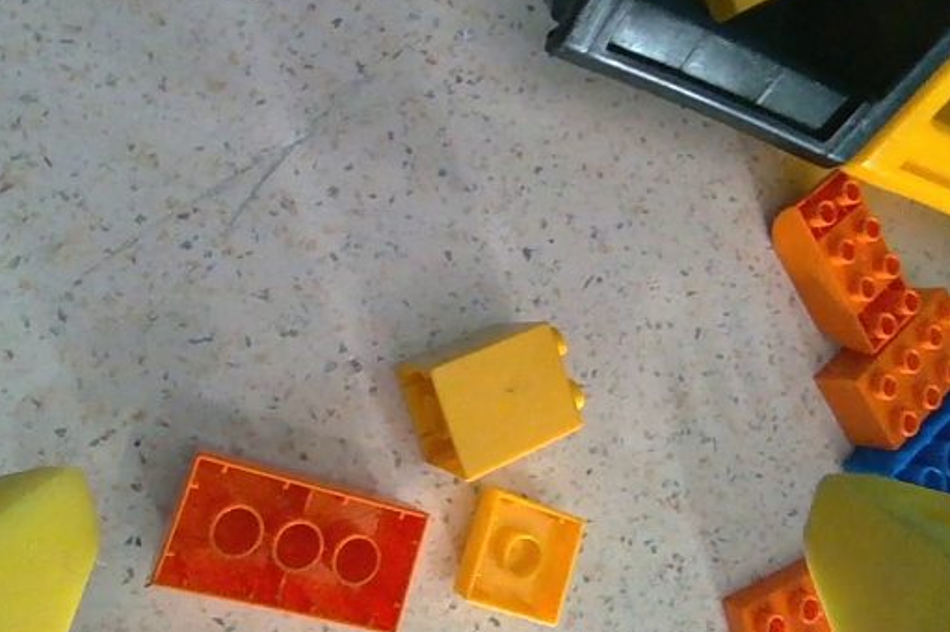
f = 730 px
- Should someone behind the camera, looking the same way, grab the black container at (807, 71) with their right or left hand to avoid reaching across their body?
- right
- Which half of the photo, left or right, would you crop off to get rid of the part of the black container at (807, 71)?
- right
